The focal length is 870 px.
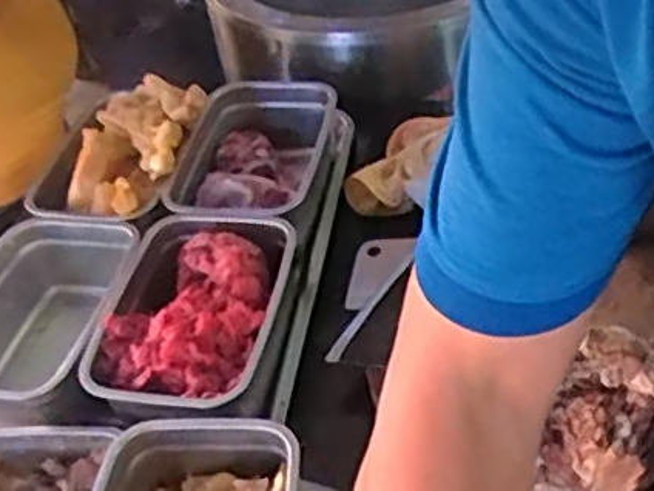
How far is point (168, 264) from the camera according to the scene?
0.82 metres

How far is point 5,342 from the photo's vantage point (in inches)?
32.60

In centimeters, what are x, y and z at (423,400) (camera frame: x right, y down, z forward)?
(4.0, 6.5, 36.5)

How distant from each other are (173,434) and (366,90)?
531mm

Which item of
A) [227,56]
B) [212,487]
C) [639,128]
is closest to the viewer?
[639,128]

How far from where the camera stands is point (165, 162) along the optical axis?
85.5 centimetres

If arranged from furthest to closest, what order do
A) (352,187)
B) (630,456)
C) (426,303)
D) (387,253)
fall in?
1. (352,187)
2. (387,253)
3. (630,456)
4. (426,303)

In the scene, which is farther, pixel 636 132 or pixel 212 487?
pixel 212 487

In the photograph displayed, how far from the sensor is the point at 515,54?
301mm

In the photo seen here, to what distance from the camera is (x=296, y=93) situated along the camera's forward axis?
0.96 m

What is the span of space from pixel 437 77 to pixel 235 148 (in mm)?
279

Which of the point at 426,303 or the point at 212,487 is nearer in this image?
the point at 426,303

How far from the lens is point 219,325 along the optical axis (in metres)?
0.71

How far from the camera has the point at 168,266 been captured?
82.4 cm

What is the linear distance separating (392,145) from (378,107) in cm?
14.3

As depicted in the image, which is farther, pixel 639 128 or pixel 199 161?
pixel 199 161

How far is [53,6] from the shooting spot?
1017 millimetres

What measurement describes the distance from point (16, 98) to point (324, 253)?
448 millimetres

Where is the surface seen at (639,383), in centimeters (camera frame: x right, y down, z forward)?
(21.5, 9.5, 60.4)

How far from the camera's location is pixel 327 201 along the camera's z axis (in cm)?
91.2

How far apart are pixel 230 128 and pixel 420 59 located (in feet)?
0.83

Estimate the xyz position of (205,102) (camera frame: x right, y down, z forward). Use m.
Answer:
(-0.126, -0.148, 0.908)

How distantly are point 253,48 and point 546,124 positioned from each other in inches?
35.90
